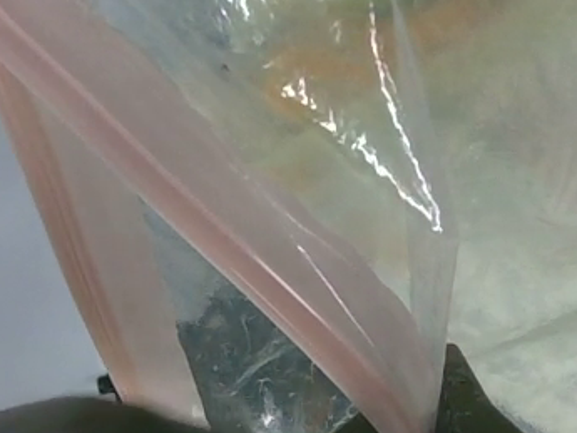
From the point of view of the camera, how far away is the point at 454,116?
31.3 cm

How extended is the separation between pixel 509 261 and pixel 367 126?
3.48 inches

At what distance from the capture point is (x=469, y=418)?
0.313ft

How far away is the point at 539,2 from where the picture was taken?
11.45 inches

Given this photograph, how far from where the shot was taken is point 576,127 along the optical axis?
301mm

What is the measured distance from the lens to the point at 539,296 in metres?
0.32

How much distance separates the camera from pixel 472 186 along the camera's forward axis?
317mm

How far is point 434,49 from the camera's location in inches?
12.11

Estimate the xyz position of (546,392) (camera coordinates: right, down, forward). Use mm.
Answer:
(123, 85, 328)

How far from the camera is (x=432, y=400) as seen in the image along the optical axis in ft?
0.34

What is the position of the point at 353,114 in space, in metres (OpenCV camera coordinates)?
(0.029, -0.043, 0.313)

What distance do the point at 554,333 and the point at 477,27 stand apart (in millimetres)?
144

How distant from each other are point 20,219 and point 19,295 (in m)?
0.08

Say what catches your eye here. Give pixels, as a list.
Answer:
- clear zip-top bag [557,194]

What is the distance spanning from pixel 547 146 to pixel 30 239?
0.58 m
